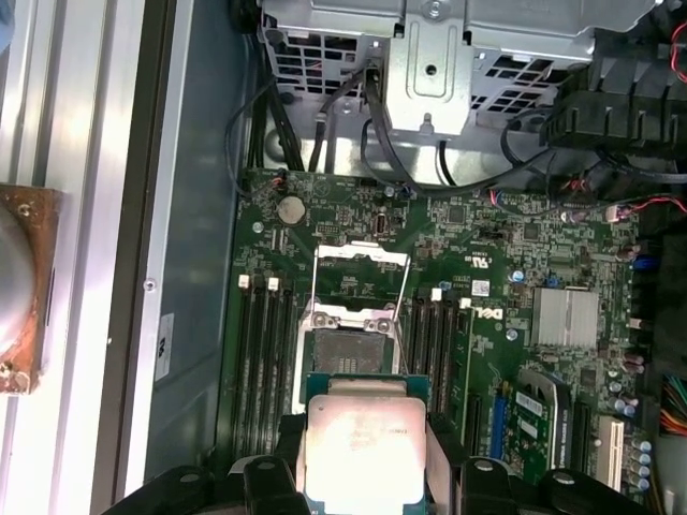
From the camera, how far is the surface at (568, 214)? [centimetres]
32.2cm.
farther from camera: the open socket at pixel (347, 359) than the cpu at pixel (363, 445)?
Yes.
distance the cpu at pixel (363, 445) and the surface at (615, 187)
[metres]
0.292m.
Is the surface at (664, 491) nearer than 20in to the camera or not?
Yes.
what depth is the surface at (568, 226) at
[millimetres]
322mm.
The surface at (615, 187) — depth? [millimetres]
322mm.
